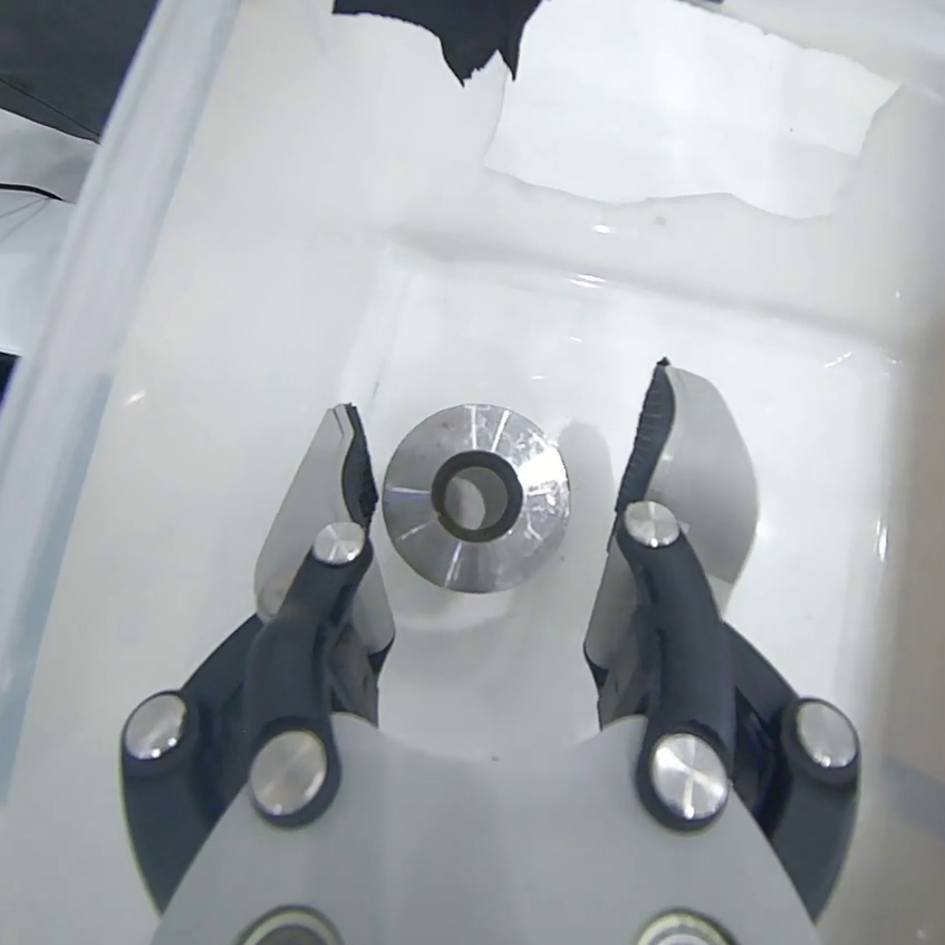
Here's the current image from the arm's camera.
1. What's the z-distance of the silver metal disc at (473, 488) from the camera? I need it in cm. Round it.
11 centimetres
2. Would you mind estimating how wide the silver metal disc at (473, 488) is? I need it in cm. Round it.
4 centimetres
